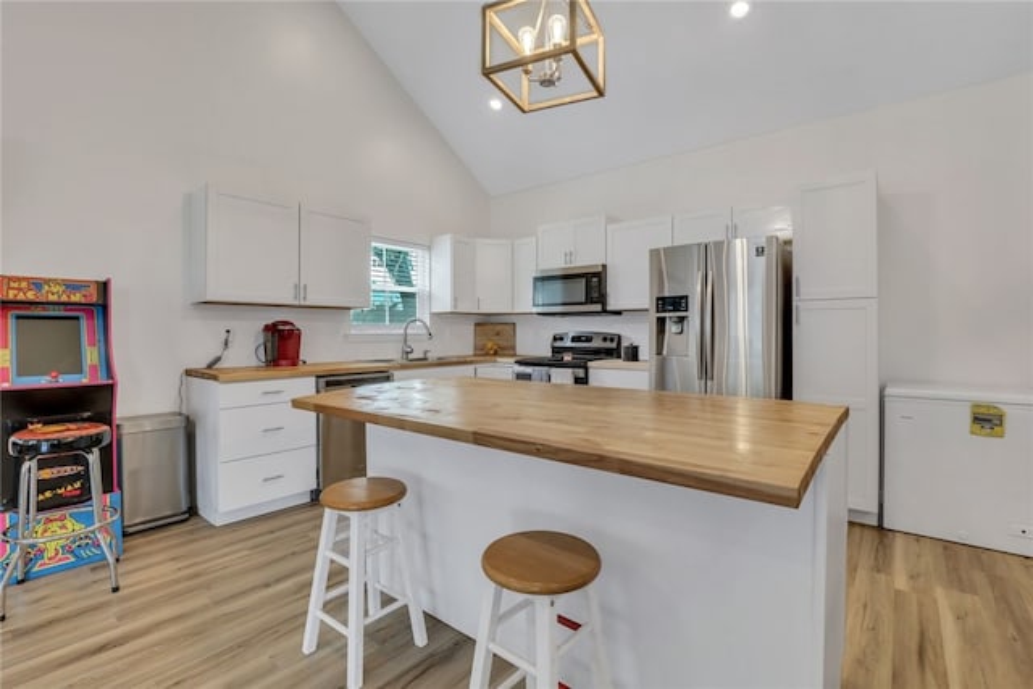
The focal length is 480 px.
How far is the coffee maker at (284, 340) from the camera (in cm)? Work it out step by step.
Edge pixels: (281, 320), (281, 366)
Real span ≈ 33.8 cm
Span in pixels = 366 - 320 = 46 px
Distance = focal length * real span / span in pixels = 480 * 33.8 / 46 = 352.7 cm
